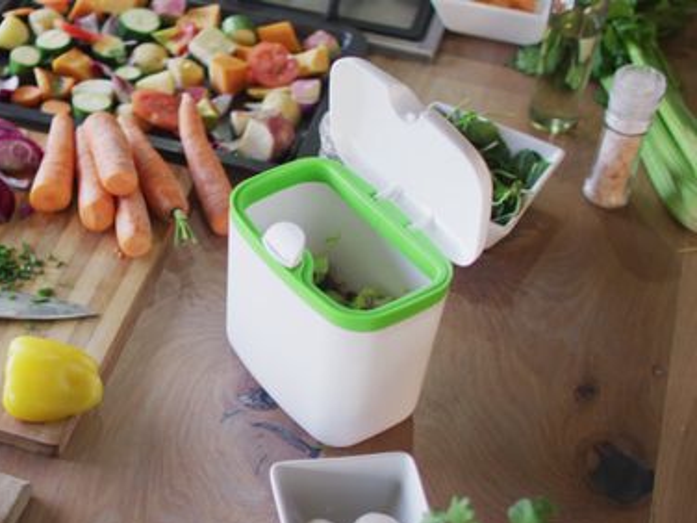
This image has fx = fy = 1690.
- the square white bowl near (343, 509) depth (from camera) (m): 1.22
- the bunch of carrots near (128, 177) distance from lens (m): 1.42
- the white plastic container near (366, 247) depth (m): 1.27
